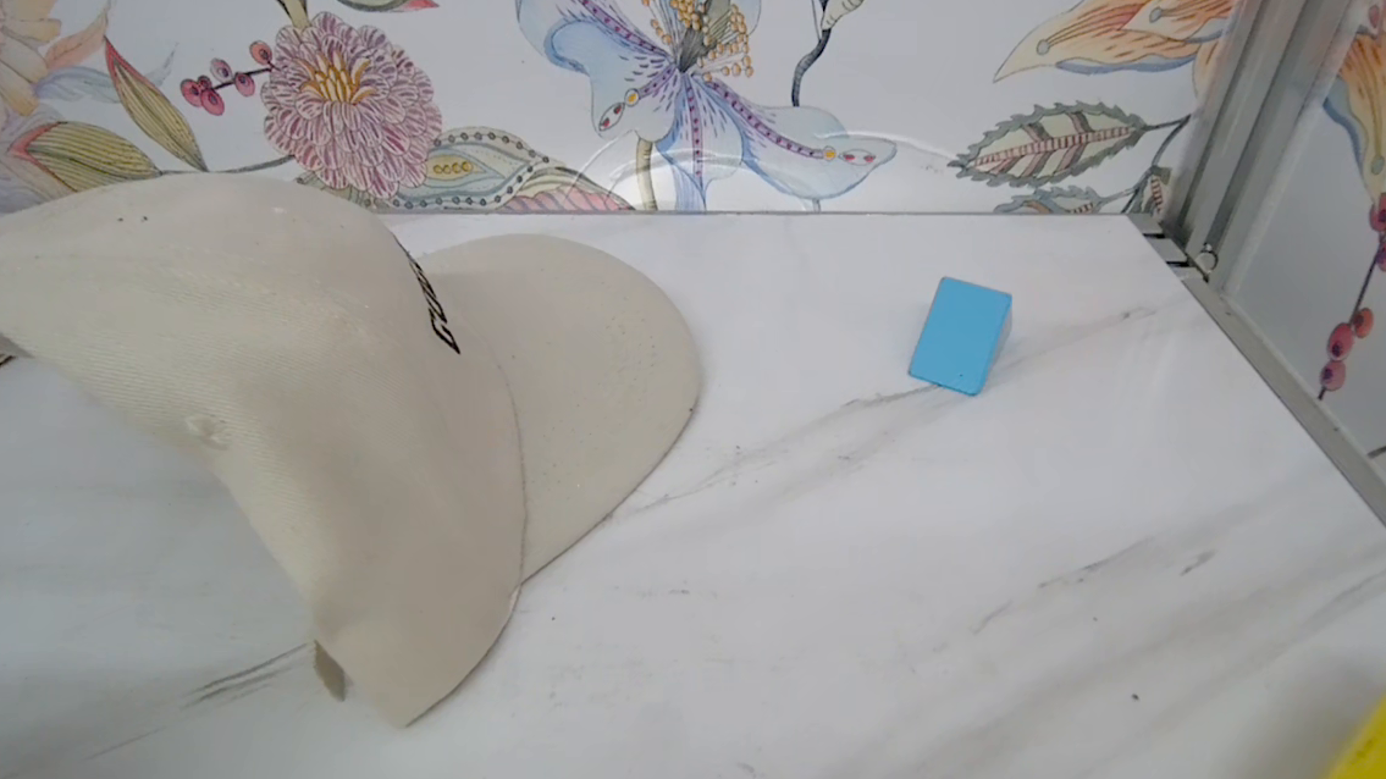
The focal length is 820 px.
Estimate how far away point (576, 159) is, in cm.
45.9
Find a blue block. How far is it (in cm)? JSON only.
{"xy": [968, 320], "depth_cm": 32.1}
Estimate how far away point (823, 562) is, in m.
0.256
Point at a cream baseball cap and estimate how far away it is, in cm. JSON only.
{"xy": [431, 412], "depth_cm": 21.5}
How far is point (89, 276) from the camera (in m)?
0.176
